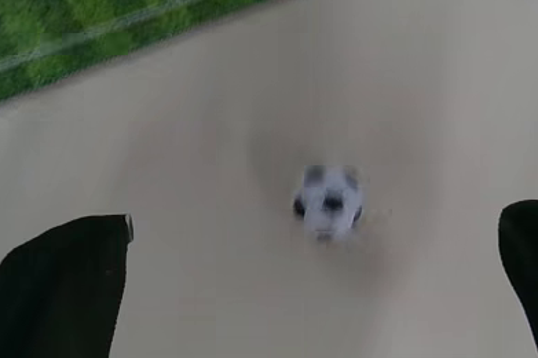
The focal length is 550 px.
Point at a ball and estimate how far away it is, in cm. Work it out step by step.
Position in the image: (326, 204)
Edges: (328, 167), (328, 240)
Apparent span = 240 - 167 = 73 px
Real span ≈ 2.3 cm
Distance = focal length × real span / apparent span = 550 × 2.3 / 73 = 17.3 cm
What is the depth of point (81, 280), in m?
0.078
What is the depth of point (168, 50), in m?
0.197
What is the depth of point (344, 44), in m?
0.207
